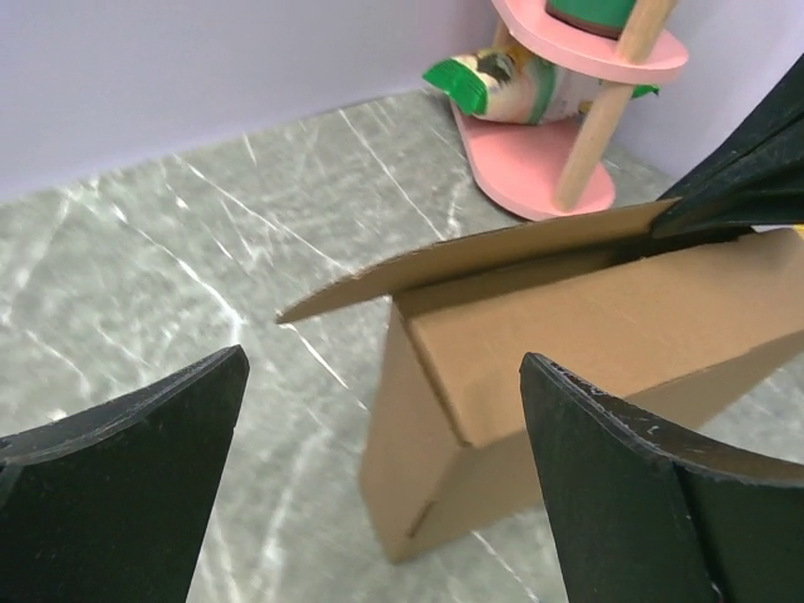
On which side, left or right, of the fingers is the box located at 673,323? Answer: Right
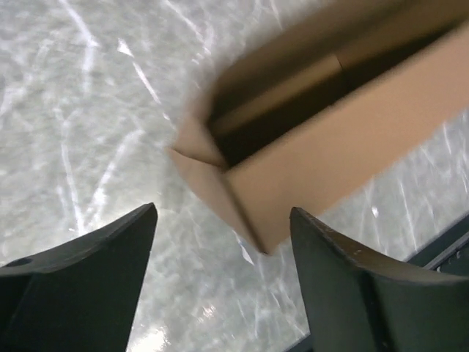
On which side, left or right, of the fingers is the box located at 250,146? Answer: Right
